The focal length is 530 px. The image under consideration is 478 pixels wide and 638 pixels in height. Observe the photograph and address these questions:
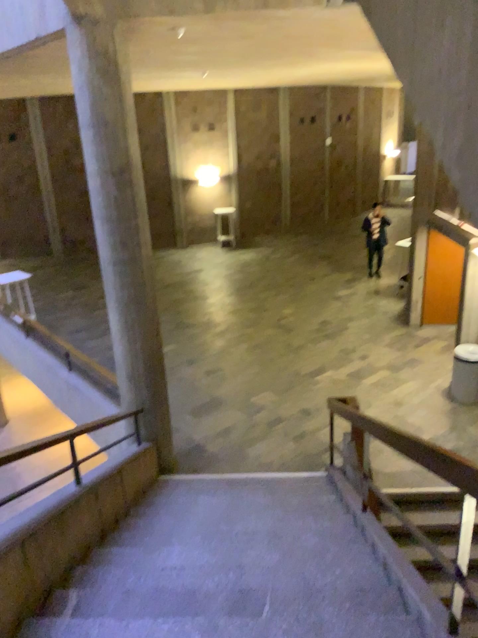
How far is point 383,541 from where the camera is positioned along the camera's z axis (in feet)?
10.9

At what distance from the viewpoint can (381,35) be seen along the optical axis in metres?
3.89

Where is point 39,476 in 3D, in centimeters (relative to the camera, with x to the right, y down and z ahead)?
(-118, 97, 315)

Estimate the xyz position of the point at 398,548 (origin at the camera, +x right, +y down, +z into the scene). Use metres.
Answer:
(0.93, 1.36, 3.05)

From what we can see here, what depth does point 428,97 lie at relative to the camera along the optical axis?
9.41 feet

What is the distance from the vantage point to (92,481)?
12.0 feet

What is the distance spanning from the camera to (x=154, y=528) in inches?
152

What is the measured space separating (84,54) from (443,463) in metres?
4.34

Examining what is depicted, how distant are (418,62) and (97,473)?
3.37m

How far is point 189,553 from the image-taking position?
3371 mm

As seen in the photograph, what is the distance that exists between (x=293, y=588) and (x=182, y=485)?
7.47 ft

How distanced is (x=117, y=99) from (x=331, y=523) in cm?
410

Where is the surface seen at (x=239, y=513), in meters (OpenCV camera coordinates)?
(0.01, 1.57, 4.12)

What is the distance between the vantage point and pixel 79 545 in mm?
3393

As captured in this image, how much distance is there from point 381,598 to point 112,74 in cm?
459

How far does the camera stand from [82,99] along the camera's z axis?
4.73 meters

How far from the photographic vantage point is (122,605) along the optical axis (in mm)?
2668
